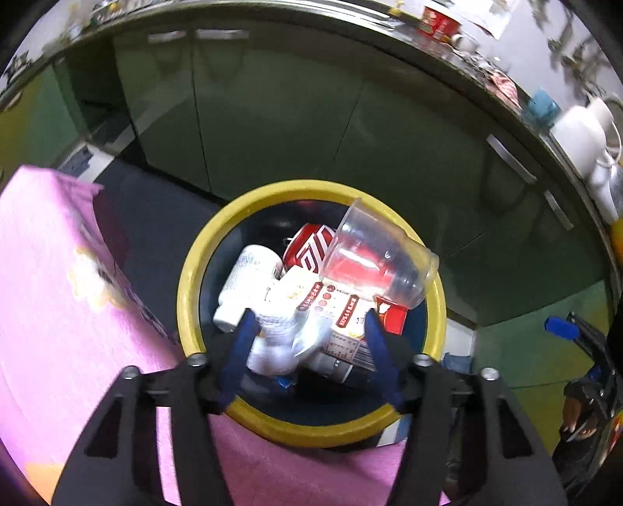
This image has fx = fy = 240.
| closer: the point at 162,343 or the point at 408,326 | The point at 162,343 |
| closer: the point at 315,422 or the point at 164,346 | The point at 164,346 |
| closer: the point at 494,234 or the point at 272,166 | The point at 494,234 |
